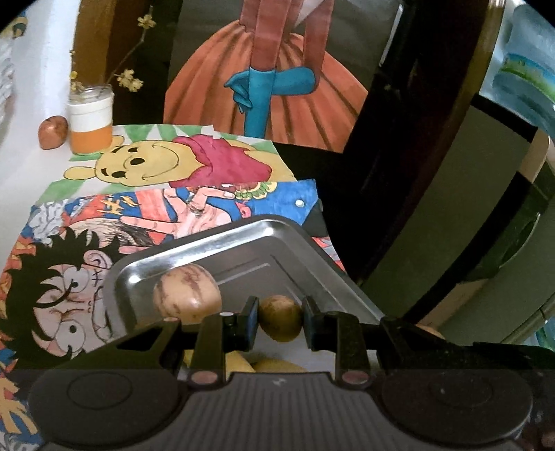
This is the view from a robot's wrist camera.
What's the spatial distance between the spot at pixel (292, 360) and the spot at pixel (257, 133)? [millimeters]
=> Close to 686 millimeters.
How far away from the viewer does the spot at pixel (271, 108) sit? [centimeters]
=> Around 67.5 centimeters.
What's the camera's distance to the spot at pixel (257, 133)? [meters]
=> Estimated at 0.724 meters.
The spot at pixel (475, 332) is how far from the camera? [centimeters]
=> About 68.7 centimeters from the camera.
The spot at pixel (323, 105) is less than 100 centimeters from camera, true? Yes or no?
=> Yes.
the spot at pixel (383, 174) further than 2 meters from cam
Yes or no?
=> No.
